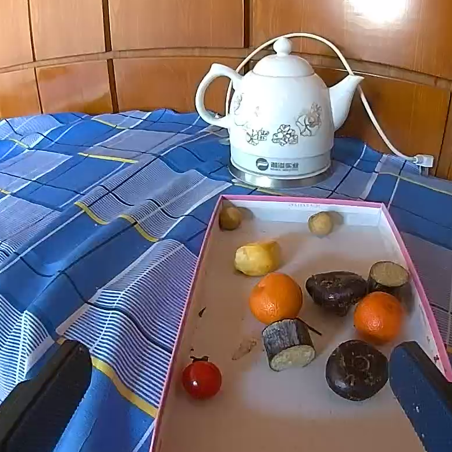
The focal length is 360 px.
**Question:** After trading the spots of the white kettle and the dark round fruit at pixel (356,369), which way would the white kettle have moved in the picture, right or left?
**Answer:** right

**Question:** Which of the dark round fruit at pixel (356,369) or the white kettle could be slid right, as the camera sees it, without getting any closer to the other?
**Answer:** the dark round fruit

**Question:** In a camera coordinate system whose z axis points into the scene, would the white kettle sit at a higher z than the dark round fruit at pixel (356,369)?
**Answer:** yes

